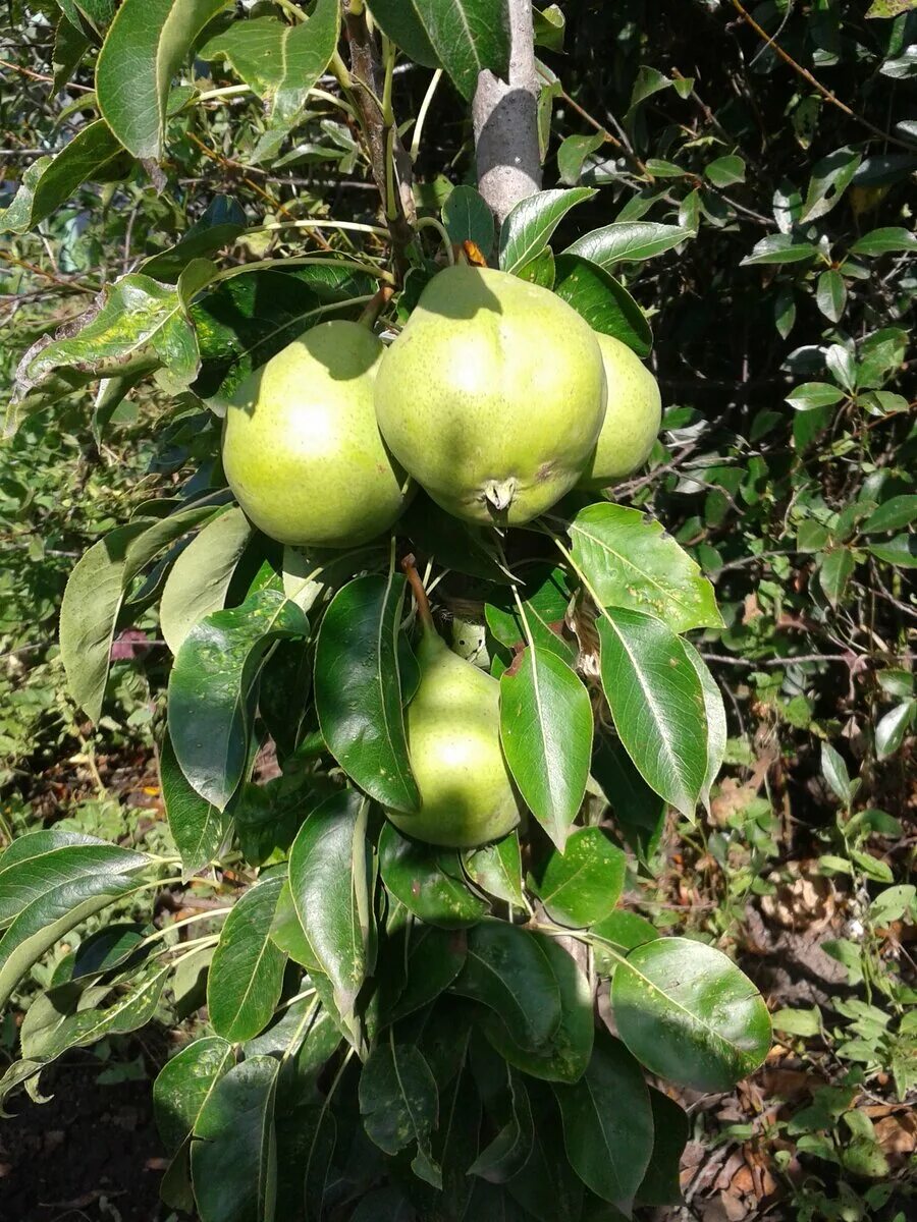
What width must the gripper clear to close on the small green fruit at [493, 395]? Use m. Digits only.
0.083
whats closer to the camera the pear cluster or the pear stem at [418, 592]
pear cluster
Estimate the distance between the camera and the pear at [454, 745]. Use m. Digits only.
0.441
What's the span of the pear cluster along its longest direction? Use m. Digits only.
0.145
